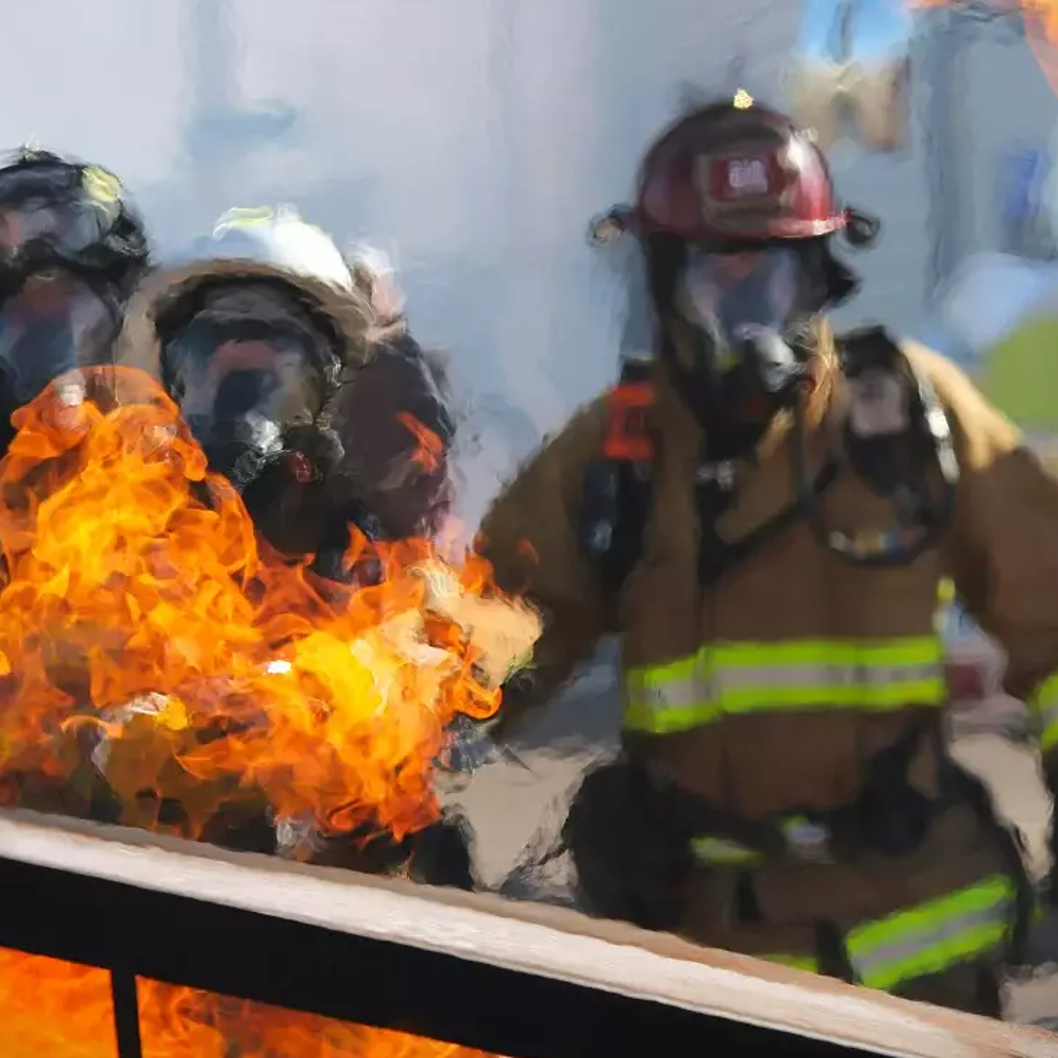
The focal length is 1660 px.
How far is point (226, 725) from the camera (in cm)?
224.0
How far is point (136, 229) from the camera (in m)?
2.238
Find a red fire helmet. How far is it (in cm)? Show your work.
Location: (734, 180)
Opposite edges: (638, 177), (830, 181)
Size in pixels = √((830 - 638)² + (181 - 177)²) = 192 px
Physical size ≈ 22.7 cm
Distance from the camera = focal length × physical size / size in pixels = 1660 × 22.7 / 192 = 196.3 cm
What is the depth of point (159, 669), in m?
2.262
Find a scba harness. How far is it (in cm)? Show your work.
Location: (617, 510)
Opposite edges: (673, 927), (851, 333)
Size in pixels = √((851 - 673)² + (927 - 333)²) = 620 px
Physical size ≈ 75.5 cm
Distance from the camera = focal length × physical size / size in pixels = 1660 × 75.5 / 620 = 202.1 cm
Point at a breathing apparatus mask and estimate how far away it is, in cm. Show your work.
Location: (255, 385)
Opposite edges: (225, 285), (281, 482)
Size in pixels = √((281 - 225)² + (482 - 285)²) = 205 px
Physical size ≈ 27.3 cm
Distance from the camera = focal length × physical size / size in pixels = 1660 × 27.3 / 205 = 221.1 cm
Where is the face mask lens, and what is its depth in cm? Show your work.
Location: (740, 291)
Opposite edges: (680, 300), (799, 282)
Size in pixels = √((799 - 680)² + (300 - 282)²) = 120 px
Physical size ≈ 14.4 cm
Distance from the camera = focal length × physical size / size in pixels = 1660 × 14.4 / 120 = 199.2 cm
